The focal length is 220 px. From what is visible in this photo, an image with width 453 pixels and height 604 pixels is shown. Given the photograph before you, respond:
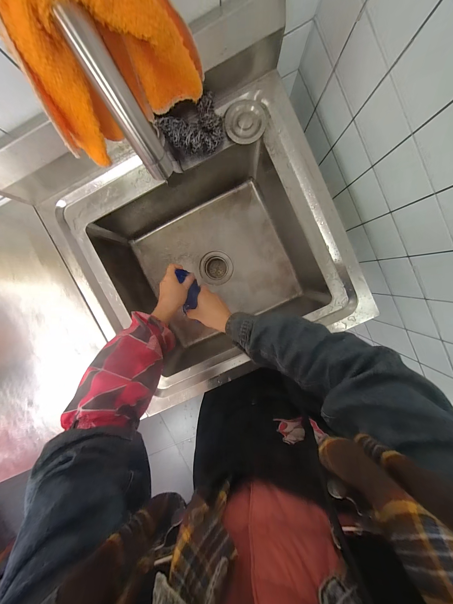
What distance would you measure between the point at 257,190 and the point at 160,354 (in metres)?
0.582

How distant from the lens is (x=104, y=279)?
0.513 m

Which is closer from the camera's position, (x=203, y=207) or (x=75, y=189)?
(x=75, y=189)

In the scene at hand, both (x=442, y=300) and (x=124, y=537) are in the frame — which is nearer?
(x=124, y=537)

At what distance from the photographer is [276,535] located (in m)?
0.161

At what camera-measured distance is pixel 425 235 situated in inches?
15.90

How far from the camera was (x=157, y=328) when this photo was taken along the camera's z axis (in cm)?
38.1

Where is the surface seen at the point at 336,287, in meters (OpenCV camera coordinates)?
(0.248, -0.033, 0.489)

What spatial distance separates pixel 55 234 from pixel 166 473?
157.5 cm

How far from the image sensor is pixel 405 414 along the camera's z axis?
19.9 cm

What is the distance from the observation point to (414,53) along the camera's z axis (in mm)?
293

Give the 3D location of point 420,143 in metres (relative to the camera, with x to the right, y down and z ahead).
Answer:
(0.302, -0.247, 0.337)

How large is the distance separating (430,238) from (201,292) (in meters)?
0.446

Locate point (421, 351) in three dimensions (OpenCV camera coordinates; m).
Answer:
(0.524, 0.133, 0.581)

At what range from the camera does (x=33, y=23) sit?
4.98 inches

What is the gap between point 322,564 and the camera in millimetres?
149

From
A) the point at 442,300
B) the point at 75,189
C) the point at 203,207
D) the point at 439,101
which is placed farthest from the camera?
the point at 203,207

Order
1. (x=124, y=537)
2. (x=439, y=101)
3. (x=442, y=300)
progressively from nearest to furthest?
(x=124, y=537) → (x=439, y=101) → (x=442, y=300)

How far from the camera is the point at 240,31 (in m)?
0.353

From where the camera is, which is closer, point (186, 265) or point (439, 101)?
point (439, 101)

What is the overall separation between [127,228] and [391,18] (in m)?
0.648

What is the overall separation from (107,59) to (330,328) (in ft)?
1.738

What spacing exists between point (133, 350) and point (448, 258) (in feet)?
1.857
